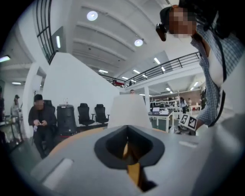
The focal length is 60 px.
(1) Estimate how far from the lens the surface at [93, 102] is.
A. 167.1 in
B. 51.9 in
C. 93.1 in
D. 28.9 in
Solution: C.
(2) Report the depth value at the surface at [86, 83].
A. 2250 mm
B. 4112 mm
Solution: A.
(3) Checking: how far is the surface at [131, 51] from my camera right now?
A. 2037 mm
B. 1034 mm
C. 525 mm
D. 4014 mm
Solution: D.
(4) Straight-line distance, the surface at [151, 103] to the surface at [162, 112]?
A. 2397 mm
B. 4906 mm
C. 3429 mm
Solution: A.
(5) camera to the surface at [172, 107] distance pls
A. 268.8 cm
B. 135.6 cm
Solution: A.
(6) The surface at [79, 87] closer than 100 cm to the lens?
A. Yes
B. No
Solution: B.
